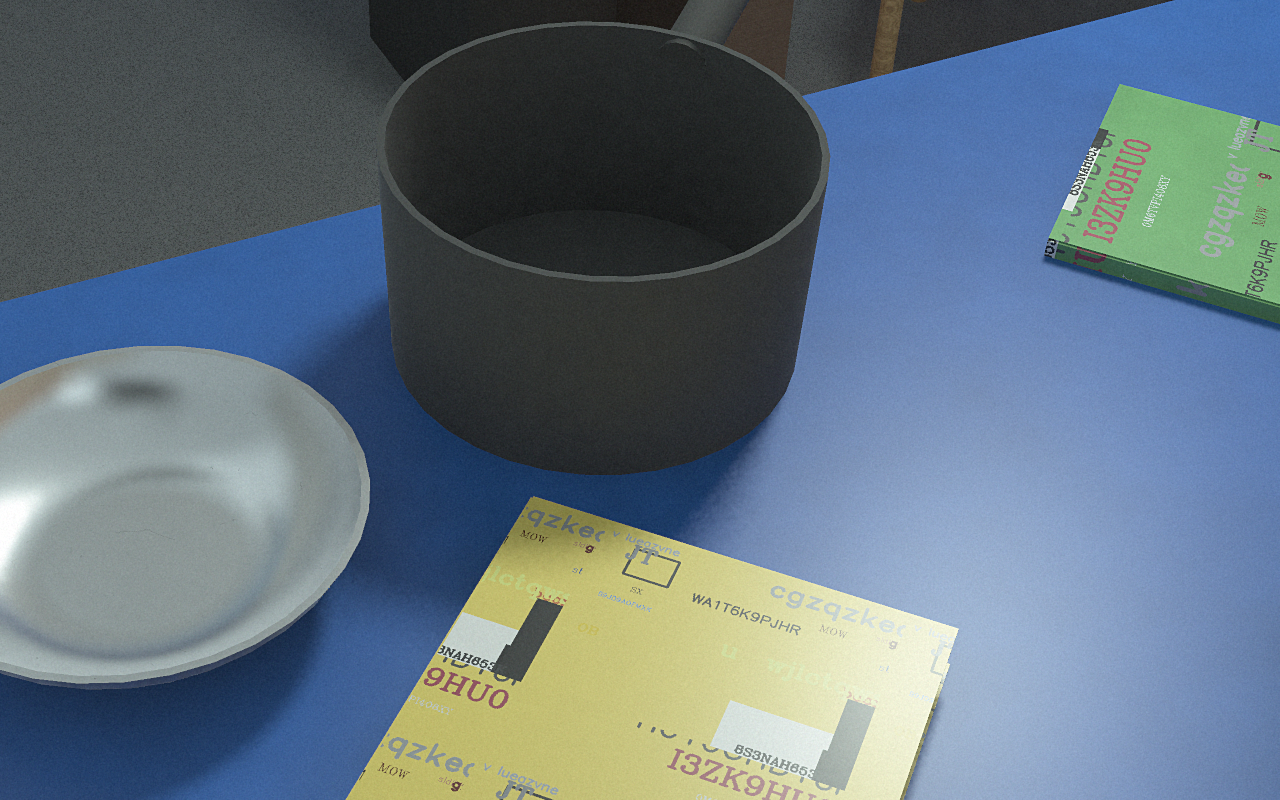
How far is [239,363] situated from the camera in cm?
71.3

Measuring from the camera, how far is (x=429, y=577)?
2.242 ft

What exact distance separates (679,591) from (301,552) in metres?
0.13

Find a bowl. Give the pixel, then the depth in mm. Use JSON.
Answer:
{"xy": [165, 513], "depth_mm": 694}

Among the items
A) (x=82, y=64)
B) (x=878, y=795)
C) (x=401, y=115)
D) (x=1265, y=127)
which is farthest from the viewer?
(x=82, y=64)

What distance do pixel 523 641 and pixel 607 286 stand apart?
0.12m

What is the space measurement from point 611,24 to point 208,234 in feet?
5.28

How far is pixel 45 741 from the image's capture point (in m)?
0.62

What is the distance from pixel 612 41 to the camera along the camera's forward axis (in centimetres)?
78.9

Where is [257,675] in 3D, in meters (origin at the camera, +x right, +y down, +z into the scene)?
(-0.128, 0.092, 0.647)

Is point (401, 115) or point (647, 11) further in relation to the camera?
point (647, 11)

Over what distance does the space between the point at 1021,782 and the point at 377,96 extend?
80.54 inches

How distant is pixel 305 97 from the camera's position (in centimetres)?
253.9

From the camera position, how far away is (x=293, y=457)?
0.70 meters

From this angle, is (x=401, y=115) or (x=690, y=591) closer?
(x=690, y=591)

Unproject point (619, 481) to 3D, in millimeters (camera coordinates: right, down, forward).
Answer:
(-8, 31, 724)

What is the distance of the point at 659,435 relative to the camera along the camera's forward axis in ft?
2.35

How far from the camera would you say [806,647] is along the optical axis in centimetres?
64.3
